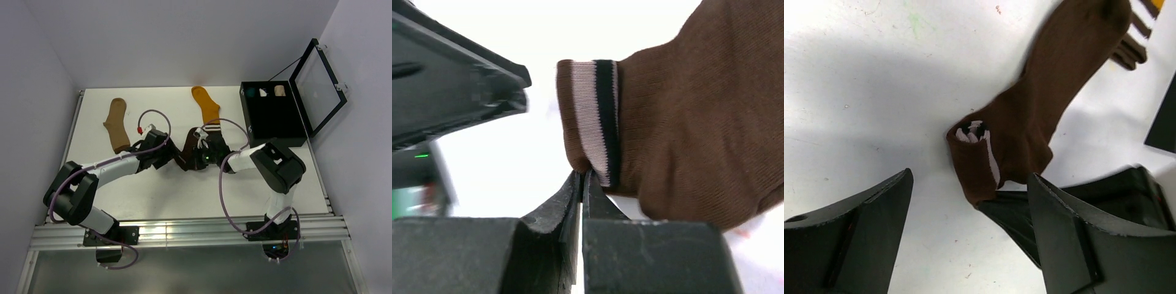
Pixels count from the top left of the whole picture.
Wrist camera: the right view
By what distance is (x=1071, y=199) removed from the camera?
0.10 meters

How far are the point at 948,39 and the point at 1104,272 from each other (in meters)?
0.15

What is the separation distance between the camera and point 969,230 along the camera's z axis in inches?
9.23

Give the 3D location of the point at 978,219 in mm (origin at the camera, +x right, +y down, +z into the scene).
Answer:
(-1, 71, 236)

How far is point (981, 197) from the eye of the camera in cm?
19.5

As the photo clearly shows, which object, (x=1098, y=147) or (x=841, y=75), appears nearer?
(x=841, y=75)

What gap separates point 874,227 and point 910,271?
0.14m

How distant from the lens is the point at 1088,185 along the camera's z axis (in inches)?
7.25

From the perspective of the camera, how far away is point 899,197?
0.13 m

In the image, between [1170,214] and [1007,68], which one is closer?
[1170,214]

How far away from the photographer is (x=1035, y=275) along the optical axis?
33.5 centimetres

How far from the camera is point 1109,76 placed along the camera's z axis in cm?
27.0

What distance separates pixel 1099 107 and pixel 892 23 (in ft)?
0.78

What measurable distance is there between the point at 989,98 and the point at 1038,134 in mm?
62

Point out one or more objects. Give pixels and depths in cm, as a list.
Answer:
- white-striped cuff (994, 160): 19.9 cm

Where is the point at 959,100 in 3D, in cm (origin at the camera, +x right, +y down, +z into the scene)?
(-1.5, -3.6, 18.2)

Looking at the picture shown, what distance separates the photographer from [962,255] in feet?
0.79

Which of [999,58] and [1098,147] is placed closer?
[999,58]
